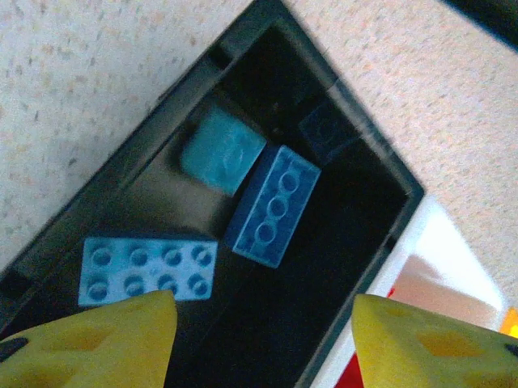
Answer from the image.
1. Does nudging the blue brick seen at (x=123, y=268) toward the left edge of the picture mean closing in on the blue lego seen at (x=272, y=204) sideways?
no
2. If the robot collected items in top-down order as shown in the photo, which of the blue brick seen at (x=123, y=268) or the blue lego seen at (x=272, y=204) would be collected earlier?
the blue lego
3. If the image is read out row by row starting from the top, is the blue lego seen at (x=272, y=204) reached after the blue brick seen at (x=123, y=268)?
no
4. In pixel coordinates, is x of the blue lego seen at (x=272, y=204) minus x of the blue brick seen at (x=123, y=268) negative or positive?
positive
